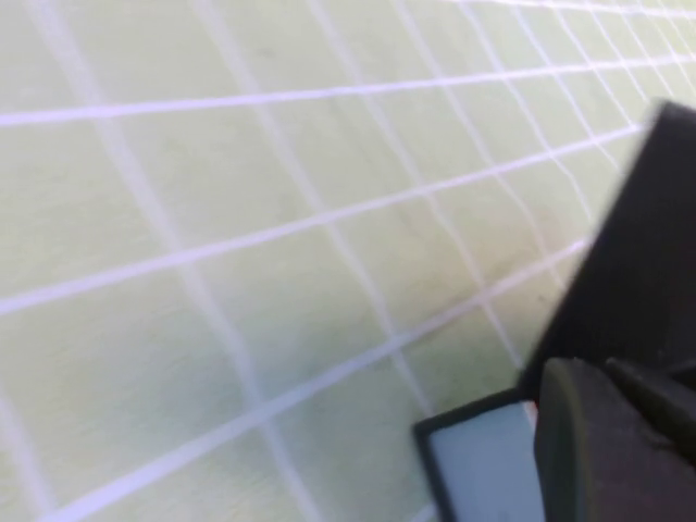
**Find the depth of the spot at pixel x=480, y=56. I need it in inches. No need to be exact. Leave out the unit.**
11

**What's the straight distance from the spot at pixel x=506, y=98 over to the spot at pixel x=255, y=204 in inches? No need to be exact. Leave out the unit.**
6

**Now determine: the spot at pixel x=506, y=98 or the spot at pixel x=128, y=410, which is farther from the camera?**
spot at pixel x=506, y=98

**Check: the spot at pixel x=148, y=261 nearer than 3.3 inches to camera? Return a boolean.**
false

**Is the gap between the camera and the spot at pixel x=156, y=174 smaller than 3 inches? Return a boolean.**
false

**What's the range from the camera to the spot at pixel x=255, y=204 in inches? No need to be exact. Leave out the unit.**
7

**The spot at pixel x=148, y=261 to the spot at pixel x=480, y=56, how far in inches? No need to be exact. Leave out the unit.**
7

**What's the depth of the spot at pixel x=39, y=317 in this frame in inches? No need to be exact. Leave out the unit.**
5

